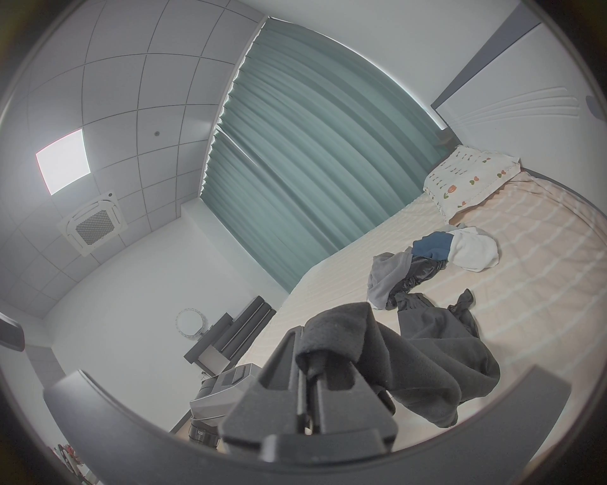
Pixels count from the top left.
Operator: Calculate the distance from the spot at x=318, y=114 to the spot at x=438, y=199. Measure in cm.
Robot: It comes to 137.5 cm.
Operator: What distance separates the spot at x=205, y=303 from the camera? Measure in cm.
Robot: Somewhere near 258.9 cm.
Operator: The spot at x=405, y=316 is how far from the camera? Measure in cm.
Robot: Looks like 40.3 cm.
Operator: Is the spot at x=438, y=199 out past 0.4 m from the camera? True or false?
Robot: True.
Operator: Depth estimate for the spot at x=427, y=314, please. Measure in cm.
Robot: I'd say 31.5 cm.
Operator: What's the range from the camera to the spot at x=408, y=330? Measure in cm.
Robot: I'd estimate 35.4 cm.
